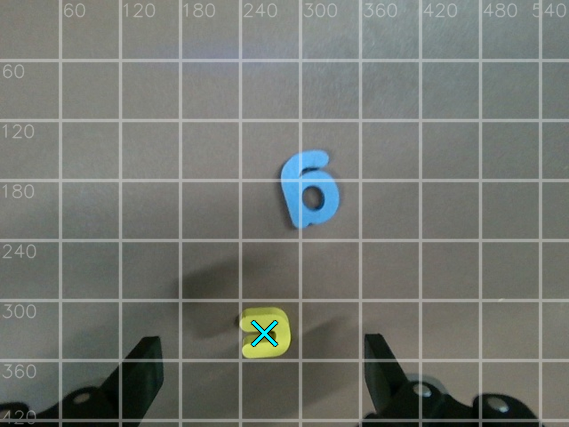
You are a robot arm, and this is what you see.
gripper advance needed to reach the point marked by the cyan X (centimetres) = 1.1
